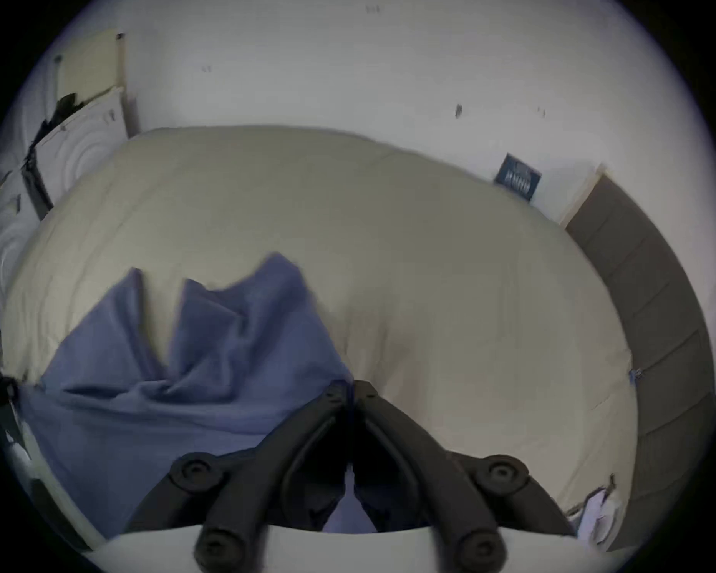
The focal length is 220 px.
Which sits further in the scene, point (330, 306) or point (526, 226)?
point (526, 226)

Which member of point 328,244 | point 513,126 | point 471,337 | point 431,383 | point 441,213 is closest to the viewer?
point 431,383

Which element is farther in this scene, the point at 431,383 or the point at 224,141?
the point at 224,141

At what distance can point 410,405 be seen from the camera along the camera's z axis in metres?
0.184

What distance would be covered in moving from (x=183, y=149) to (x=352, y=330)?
28.55 inches

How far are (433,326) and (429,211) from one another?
25.0 cm

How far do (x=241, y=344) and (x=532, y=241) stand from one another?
25.19 inches

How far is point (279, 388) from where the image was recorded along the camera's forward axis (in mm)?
156

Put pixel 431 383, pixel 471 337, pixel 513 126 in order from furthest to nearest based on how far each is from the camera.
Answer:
pixel 513 126, pixel 471 337, pixel 431 383

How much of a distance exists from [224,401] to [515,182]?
977mm

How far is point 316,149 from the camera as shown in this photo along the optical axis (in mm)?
493

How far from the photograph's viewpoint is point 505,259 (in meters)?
0.354

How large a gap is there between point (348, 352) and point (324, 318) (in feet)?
0.140

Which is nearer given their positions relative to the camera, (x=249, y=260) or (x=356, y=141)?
(x=249, y=260)

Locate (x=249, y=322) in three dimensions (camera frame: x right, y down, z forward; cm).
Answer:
(-9.5, 3.2, 17.6)

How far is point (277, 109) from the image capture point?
595 millimetres

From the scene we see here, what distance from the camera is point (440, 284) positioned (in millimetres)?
280

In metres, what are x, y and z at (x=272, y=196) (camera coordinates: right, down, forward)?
(-0.142, -0.151, 0.326)

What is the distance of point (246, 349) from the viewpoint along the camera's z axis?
0.539 feet

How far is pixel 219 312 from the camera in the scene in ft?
0.577

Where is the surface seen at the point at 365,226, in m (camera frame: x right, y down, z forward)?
(0.011, -0.091, 0.320)

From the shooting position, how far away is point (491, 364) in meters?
0.222

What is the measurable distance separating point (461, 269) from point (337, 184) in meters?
0.269
